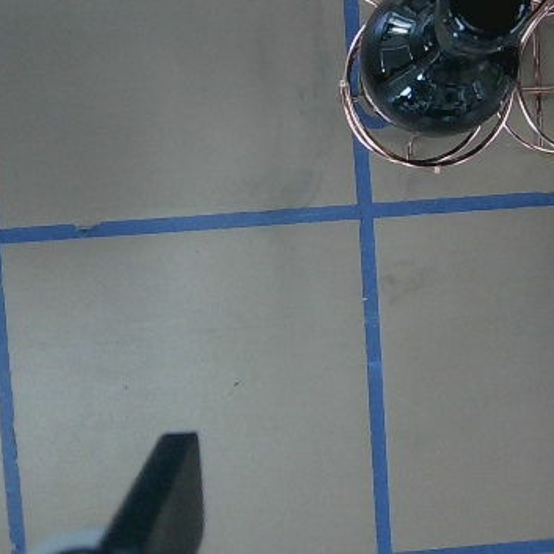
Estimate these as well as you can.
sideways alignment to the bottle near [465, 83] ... Right 3 cm.
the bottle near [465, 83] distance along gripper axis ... 15 cm.
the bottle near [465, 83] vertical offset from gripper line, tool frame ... Up 8 cm.
